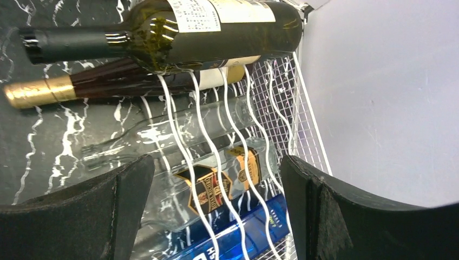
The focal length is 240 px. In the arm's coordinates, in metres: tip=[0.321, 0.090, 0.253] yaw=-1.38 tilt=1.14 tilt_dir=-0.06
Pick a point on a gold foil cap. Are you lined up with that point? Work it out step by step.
Gold foil cap: pixel (40, 92)
Going straight down, the gripper lands at: (148, 172)
Offset right in the image: about -0.132 m
Offset up in the image: about 0.087 m
Image right, in the arm's axes = (cos(yaw), sin(yaw)) = (cos(-1.38), sin(-1.38)) = (0.190, -0.982)
Image up, in the arm's axes = (-sin(yaw), cos(yaw)) = (0.982, 0.190)
Move = offset right * image right + offset up * image up = -0.132 * (0.190, -0.982) + 0.087 * (0.982, 0.190) = (0.060, 0.146) m
Goal = tip + move = (0.321, 0.090) + (0.060, 0.146) = (0.381, 0.236) m
Length of the move = sqrt(0.060^2 + 0.146^2) = 0.158 m
Lined up (within 0.02 m)? 0.158 >= 0.02, so no
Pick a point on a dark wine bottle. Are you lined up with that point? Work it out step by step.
Dark wine bottle: pixel (179, 35)
Going straight down, the gripper lands at: (148, 172)
Offset right in the image: about -0.012 m (measured in the arm's xy plane; from this camera angle, the point appears right of the landing spot)
Offset up in the image: about 0.119 m
Image right, in the arm's axes = (cos(yaw), sin(yaw)) = (cos(-1.38), sin(-1.38)) = (0.190, -0.982)
Image up, in the arm's axes = (-sin(yaw), cos(yaw)) = (0.982, 0.190)
Move = offset right * image right + offset up * image up = -0.012 * (0.190, -0.982) + 0.119 * (0.982, 0.190) = (0.115, 0.034) m
Goal = tip + move = (0.321, 0.090) + (0.115, 0.034) = (0.436, 0.124) m
Length of the move = sqrt(0.115^2 + 0.034^2) = 0.120 m
Lined up (within 0.02 m)? 0.120 >= 0.02, so no
